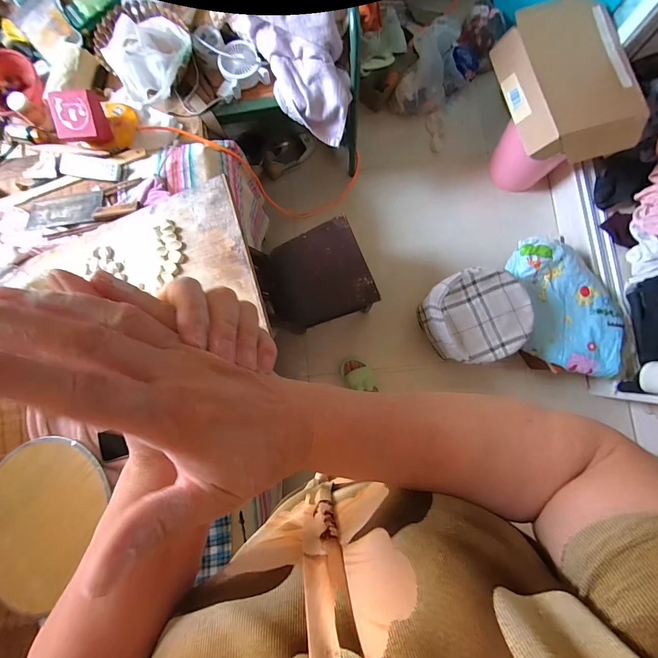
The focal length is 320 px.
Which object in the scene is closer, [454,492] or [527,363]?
[454,492]

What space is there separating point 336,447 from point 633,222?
138.0cm

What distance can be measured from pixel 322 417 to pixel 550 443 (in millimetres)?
142

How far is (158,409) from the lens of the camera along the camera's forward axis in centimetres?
13.2

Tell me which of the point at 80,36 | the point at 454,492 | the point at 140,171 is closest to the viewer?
the point at 454,492

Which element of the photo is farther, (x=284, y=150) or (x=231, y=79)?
(x=284, y=150)

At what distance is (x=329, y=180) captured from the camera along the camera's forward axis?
4.414 feet

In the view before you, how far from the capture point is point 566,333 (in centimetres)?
101.4

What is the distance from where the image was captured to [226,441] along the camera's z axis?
150 millimetres

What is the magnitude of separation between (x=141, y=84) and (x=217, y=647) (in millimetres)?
1125

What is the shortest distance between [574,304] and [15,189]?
1663 mm

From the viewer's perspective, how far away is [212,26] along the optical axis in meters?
0.920

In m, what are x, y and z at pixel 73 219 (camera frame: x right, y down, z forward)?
(-0.656, -0.281, 0.832)

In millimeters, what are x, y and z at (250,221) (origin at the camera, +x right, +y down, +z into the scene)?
(-253, -349, 1052)

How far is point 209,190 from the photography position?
722mm

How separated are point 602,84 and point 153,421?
4.631 ft

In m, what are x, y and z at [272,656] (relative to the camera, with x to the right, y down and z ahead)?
(-0.027, 0.155, 0.153)

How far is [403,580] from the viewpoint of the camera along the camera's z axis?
0.167 meters

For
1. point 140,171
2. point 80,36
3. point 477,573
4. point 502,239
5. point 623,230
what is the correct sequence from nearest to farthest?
point 477,573
point 140,171
point 80,36
point 623,230
point 502,239

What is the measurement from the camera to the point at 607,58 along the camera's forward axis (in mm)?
920

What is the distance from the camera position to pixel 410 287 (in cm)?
119.9

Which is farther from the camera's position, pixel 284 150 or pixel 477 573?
pixel 284 150

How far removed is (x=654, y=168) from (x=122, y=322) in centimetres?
154.5
